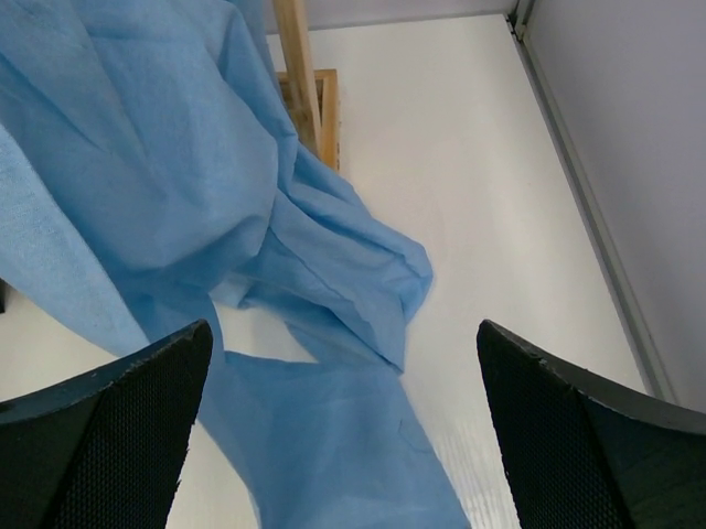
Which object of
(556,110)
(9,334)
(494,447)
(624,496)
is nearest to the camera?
(624,496)

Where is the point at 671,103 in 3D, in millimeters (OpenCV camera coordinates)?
(299, -155, 401)

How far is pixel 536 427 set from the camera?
4.04 inches

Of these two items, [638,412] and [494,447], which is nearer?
[638,412]

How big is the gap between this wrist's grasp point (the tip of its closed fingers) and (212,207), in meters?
0.111

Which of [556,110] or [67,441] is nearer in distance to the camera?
[67,441]

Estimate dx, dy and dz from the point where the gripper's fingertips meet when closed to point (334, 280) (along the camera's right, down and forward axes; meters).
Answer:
(-0.011, -0.010, 0.196)

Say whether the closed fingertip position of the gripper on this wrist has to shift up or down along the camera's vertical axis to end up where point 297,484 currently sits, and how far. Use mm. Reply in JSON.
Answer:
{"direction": "down", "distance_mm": 129}

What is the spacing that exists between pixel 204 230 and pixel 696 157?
0.419m

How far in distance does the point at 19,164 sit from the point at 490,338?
0.499ft

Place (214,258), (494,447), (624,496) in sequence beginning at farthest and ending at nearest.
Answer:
(494,447) > (214,258) > (624,496)

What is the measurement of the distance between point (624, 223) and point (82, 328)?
1.700ft

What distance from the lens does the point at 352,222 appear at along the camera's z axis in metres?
0.359

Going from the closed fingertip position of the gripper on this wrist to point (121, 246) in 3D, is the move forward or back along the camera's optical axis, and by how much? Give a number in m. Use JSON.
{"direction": "forward", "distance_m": 0.039}

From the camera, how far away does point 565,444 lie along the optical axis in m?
0.089

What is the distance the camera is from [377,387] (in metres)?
0.370

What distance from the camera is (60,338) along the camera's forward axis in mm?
437

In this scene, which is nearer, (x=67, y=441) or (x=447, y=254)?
(x=67, y=441)

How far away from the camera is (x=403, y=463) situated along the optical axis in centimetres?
31.5

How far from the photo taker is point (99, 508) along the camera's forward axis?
0.083m

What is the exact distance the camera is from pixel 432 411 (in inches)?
15.49

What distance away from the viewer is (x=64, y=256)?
142 millimetres

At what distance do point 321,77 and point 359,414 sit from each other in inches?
15.43

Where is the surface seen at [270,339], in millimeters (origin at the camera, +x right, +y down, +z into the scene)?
(-81, 71, 430)

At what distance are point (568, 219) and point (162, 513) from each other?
1.581 ft

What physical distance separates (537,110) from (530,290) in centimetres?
25.7

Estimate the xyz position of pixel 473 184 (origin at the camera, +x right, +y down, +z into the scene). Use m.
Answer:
(0.141, -0.098, 0.504)
